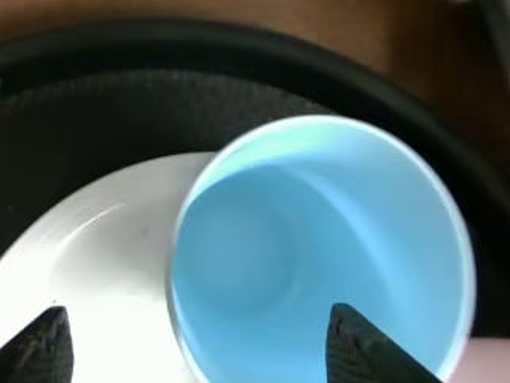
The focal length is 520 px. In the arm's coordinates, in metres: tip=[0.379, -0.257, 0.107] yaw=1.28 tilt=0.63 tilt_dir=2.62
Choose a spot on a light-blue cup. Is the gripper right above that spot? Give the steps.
Light-blue cup: pixel (321, 222)
Where the gripper would land: (155, 280)
Offset right in the picture ≈ 0.060 m
Offset up in the picture ≈ 0.022 m
Picture right, in the arm's axes = (cos(yaw), sin(yaw)) = (cos(1.28), sin(1.28)) = (0.287, 0.958)
Picture up, in the arm's axes = (-sin(yaw), cos(yaw)) = (-0.958, 0.287)
Move = offset right · picture right + offset up · picture up = 0.060 · (0.287, 0.958) + 0.022 · (-0.958, 0.287) = (-0.004, 0.064) m
New position = tip + move = (0.379, -0.257) + (-0.004, 0.064) = (0.375, -0.193) m
Distance to move = √((-0.004)² + 0.064²) = 0.064 m
Lined up (within 0.02 m)? 0.064 ≥ 0.02, so no
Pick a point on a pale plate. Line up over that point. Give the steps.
Pale plate: pixel (83, 262)
Where the gripper would land: (155, 280)
Offset right in the picture ≈ -0.027 m
Offset up in the picture ≈ 0.007 m
Picture right, in the arm's axes = (cos(yaw), sin(yaw)) = (cos(1.28), sin(1.28)) = (0.287, 0.958)
Picture up, in the arm's axes = (-sin(yaw), cos(yaw)) = (-0.958, 0.287)
Move = offset right · picture right + offset up · picture up = -0.027 · (0.287, 0.958) + 0.007 · (-0.958, 0.287) = (-0.014, -0.024) m
New position = tip + move = (0.379, -0.257) + (-0.014, -0.024) = (0.365, -0.281) m
Distance to move = √((-0.014)² + (-0.024)²) = 0.028 m
Lined up before moving (within 0.02 m)? 0.028 ≥ 0.02, so no
